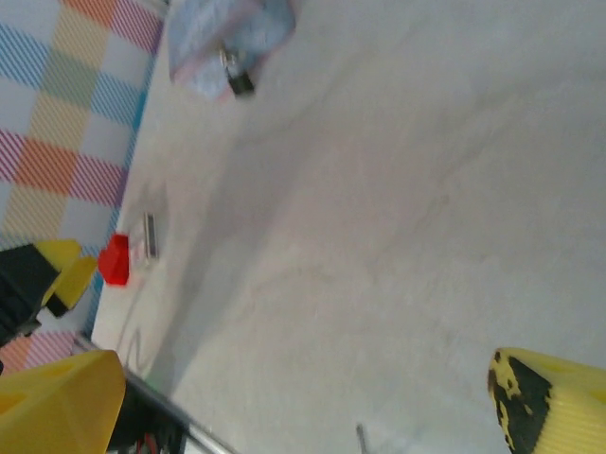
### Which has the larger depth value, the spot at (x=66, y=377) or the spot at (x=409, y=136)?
spot at (x=409, y=136)

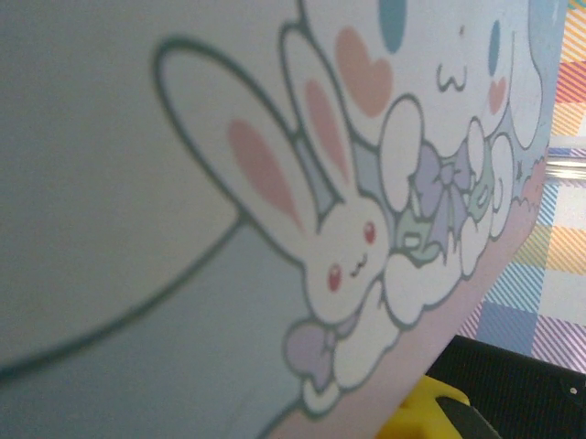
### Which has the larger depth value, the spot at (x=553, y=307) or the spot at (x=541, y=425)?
spot at (x=553, y=307)

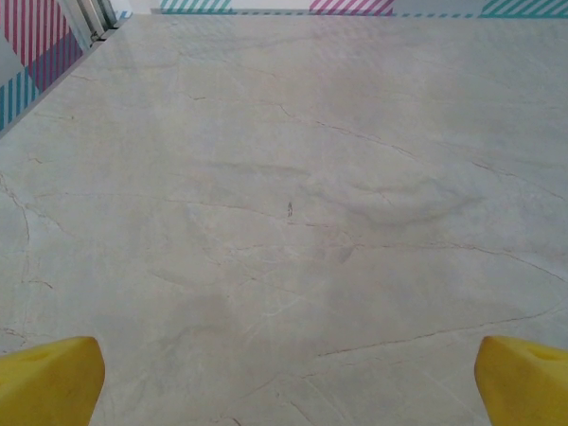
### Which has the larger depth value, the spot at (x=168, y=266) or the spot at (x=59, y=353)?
spot at (x=168, y=266)

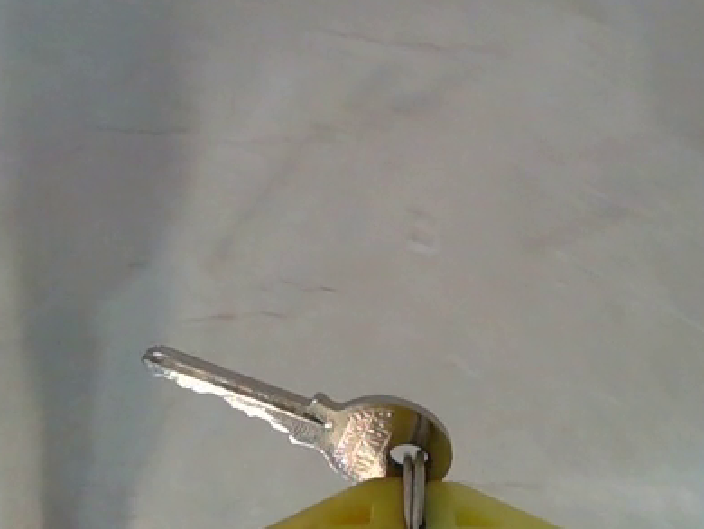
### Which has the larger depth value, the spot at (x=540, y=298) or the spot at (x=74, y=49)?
spot at (x=74, y=49)

